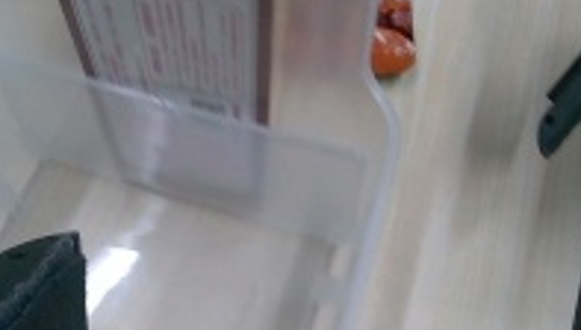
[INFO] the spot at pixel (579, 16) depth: 12.8 inches
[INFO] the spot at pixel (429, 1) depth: 12.8 inches
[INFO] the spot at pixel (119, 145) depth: 9.1 inches
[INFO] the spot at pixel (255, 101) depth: 7.7 inches
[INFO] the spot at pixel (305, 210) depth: 9.1 inches
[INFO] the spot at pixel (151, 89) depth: 8.0 inches
